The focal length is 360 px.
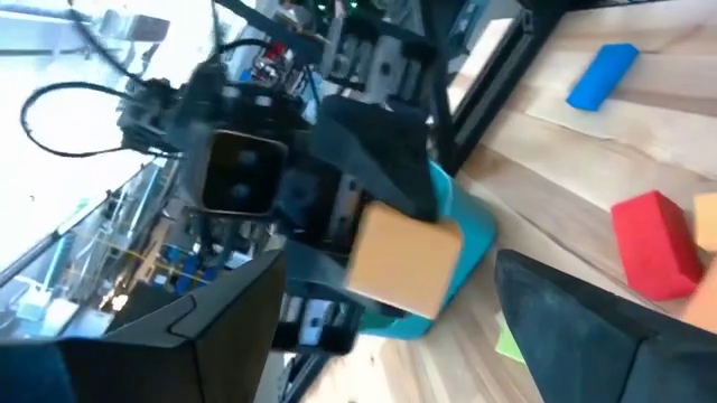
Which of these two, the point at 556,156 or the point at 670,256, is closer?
the point at 670,256

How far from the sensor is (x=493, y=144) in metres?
0.455

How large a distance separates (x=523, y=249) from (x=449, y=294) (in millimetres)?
95

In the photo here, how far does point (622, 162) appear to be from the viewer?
0.956ft

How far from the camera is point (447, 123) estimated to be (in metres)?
0.469

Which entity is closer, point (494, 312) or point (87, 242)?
point (494, 312)

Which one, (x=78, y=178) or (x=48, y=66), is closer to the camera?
(x=48, y=66)

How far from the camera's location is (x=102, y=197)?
14.032ft

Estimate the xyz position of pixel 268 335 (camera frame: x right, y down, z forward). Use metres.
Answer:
(-0.024, 0.033, 0.092)

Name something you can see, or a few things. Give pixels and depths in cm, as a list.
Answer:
- cube [404,263]: 11.3 cm

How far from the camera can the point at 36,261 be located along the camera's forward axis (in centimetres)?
389.9

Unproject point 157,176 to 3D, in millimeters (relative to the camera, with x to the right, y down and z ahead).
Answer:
(-2576, -361, 4573)

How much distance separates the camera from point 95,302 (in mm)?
4206

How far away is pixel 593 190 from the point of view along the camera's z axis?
0.304 meters

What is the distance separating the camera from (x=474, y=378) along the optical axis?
1.077 feet

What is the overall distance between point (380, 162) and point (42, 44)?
4752 millimetres

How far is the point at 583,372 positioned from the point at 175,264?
5204 millimetres

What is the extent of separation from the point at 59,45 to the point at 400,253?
4.880 metres
